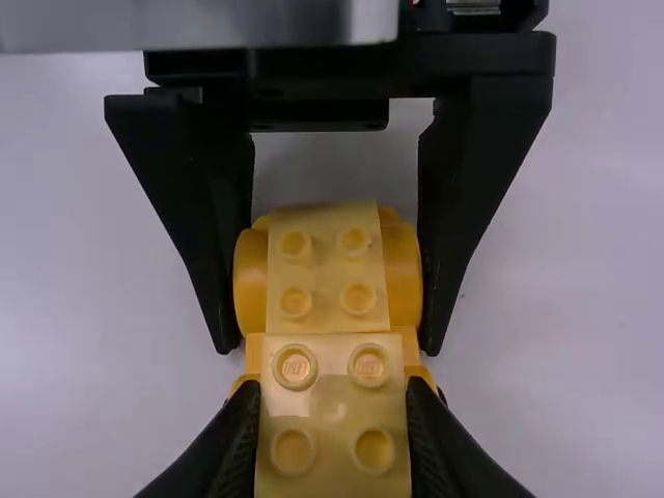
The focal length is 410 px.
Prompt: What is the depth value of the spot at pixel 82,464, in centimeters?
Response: 12.7 centimeters

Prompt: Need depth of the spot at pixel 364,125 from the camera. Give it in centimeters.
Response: 12.9 centimeters

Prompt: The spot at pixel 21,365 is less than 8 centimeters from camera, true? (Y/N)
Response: N

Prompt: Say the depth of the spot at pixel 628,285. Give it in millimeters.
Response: 143 millimeters

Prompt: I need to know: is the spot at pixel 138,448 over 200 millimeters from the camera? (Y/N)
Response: N

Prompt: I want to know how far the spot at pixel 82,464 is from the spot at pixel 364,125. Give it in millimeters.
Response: 139 millimeters

